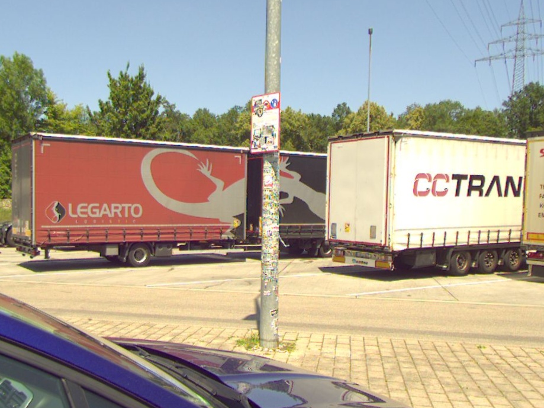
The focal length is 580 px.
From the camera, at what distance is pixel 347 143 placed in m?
17.6

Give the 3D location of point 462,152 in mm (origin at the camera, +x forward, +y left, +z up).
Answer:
(18350, -5557, 1449)

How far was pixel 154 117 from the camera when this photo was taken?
4378 cm

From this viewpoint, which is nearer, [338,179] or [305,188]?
[338,179]

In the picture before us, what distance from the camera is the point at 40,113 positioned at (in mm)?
44050

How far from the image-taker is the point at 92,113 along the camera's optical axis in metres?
44.4

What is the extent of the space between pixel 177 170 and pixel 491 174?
9.85 meters

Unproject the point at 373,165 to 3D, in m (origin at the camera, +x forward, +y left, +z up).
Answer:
(16.73, -2.74, 1.00)

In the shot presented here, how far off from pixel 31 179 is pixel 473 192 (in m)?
13.3

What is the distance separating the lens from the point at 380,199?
1644cm

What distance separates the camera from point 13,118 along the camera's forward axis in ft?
126

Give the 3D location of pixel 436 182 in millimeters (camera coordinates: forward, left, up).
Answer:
(17642, -4648, 588)

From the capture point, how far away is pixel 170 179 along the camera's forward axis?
19.4 m

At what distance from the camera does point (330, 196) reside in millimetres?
18101

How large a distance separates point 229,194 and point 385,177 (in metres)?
6.33

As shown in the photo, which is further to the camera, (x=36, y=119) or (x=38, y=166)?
(x=36, y=119)

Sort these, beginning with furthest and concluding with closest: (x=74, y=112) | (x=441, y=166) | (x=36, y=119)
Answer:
1. (x=74, y=112)
2. (x=36, y=119)
3. (x=441, y=166)

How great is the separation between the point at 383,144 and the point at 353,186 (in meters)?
1.72

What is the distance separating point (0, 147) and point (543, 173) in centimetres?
3457

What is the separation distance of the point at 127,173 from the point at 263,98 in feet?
41.7

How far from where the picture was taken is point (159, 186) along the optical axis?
1910 centimetres

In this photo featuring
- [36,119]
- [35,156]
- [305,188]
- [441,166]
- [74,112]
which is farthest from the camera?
[74,112]

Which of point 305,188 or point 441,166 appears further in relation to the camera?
point 305,188
